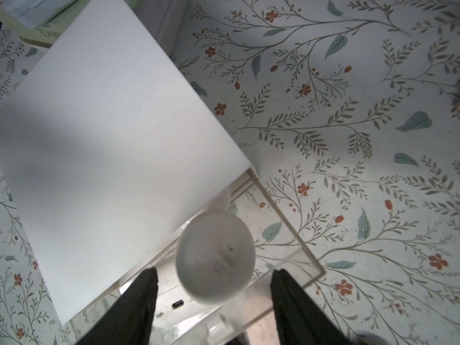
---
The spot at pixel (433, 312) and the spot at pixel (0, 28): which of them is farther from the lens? The spot at pixel (0, 28).
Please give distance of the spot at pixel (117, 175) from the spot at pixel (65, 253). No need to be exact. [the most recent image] 6 centimetres.
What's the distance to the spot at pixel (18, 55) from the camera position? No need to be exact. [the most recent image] 34 centimetres.
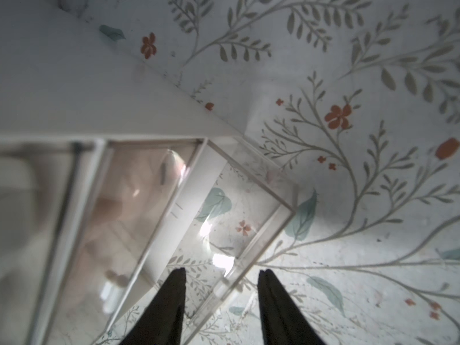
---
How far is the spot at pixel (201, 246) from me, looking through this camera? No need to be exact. 16 centimetres.
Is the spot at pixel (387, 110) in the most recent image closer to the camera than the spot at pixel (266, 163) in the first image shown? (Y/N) Y.
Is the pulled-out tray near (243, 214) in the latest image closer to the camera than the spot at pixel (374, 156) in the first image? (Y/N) Y.
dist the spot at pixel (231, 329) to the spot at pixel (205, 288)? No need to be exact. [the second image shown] 4 centimetres.
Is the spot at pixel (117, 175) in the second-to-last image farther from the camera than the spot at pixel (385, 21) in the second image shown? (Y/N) Y.
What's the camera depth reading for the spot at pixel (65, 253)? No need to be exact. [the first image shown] 12 centimetres.
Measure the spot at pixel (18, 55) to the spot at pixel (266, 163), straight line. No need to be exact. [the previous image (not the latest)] 51 centimetres.
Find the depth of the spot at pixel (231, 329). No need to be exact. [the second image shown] 16 centimetres.
